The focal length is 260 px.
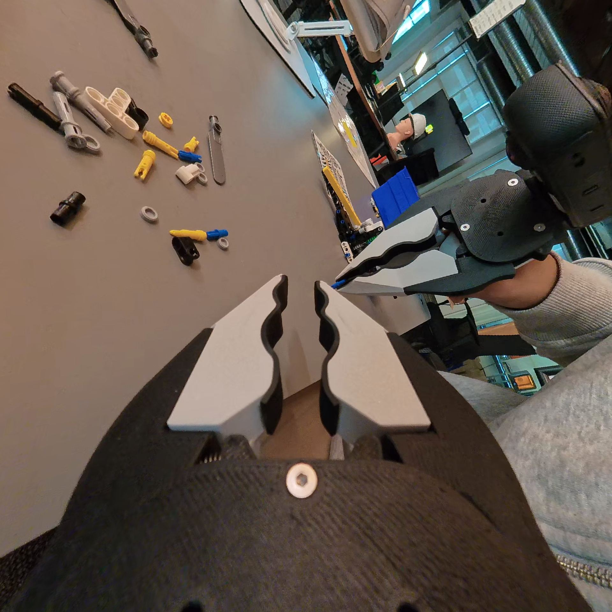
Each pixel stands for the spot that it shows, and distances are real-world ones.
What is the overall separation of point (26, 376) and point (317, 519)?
0.10m

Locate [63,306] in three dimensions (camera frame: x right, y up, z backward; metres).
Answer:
(-0.089, 0.000, -0.094)

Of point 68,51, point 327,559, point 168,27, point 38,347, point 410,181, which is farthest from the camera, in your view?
point 410,181

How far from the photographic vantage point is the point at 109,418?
9.4 cm

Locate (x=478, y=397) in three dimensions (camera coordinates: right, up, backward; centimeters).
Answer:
(19.1, -10.2, -28.4)

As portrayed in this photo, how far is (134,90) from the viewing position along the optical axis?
15.7cm

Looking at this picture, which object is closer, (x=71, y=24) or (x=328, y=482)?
(x=328, y=482)

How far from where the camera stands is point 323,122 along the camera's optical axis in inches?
21.30

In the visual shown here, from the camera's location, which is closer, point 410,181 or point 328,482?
point 328,482

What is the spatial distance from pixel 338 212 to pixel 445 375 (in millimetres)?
264

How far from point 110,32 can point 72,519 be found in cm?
24.6

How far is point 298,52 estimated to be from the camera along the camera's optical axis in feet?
1.86

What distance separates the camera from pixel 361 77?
7.189 feet

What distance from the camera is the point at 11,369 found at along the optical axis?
79mm

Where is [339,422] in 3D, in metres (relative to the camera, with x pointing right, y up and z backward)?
(0.010, -0.033, -0.073)

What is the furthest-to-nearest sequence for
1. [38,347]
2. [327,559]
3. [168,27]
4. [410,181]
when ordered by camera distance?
1. [410,181]
2. [168,27]
3. [38,347]
4. [327,559]

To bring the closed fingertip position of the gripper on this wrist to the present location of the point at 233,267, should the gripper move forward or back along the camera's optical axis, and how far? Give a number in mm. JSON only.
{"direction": "forward", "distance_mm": 21}

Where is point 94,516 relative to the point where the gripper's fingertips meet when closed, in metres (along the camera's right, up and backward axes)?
(-0.040, -0.054, 0.104)

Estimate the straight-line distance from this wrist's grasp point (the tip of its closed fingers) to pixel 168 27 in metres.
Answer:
0.25

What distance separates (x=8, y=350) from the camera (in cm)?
8.0

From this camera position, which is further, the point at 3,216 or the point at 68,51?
the point at 68,51

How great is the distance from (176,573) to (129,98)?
0.20 m

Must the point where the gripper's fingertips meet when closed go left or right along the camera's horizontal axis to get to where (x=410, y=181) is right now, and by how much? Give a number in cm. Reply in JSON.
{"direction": "right", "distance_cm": 26.6}

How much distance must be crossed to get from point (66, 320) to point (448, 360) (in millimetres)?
2488

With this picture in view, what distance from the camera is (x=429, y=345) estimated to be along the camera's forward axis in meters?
2.25

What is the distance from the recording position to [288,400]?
0.670ft

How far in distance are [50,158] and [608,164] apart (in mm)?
250
